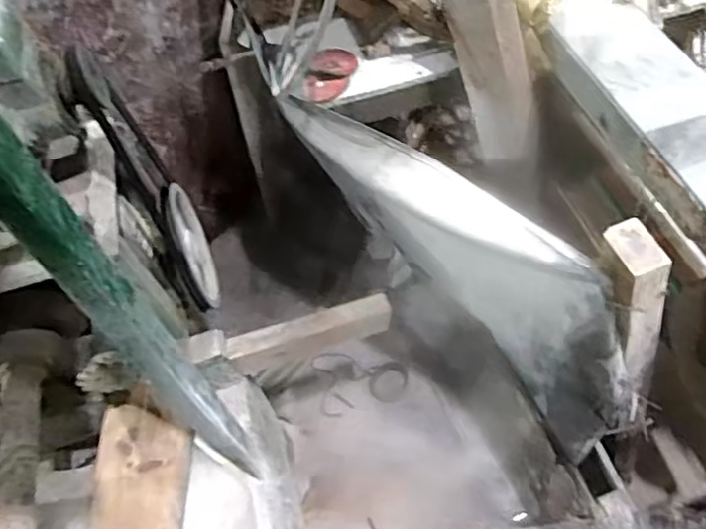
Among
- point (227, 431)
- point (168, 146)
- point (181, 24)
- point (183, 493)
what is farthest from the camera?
point (168, 146)

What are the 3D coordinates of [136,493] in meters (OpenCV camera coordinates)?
(-0.294, 0.315, 0.933)

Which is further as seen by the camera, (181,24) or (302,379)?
(302,379)

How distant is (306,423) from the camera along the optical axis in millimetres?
1430

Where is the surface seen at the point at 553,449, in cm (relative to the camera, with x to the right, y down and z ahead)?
(36.4, 33.2, 109.7)

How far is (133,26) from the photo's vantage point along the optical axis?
114.7 cm

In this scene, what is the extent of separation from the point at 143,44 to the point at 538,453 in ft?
3.512

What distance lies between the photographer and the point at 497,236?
85.8 cm

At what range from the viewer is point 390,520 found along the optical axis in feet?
4.224

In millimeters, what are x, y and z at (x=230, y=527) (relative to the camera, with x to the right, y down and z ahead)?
(-164, 364, 921)

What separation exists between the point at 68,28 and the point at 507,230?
31.35 inches

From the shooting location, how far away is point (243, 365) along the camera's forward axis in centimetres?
105.2

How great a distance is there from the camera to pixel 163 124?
1.345 metres

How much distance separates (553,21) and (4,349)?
0.903m

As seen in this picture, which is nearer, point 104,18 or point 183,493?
point 183,493

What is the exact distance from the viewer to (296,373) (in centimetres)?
148.7

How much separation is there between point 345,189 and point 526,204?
0.368 meters

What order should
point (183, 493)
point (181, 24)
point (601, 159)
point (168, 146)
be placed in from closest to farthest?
point (183, 493) < point (601, 159) < point (181, 24) < point (168, 146)

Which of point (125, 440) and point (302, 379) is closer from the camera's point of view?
point (125, 440)

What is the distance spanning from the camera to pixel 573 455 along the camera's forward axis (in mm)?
1056

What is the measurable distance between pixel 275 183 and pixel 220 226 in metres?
0.188

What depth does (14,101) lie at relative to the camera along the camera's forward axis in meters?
0.709

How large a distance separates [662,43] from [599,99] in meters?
0.145
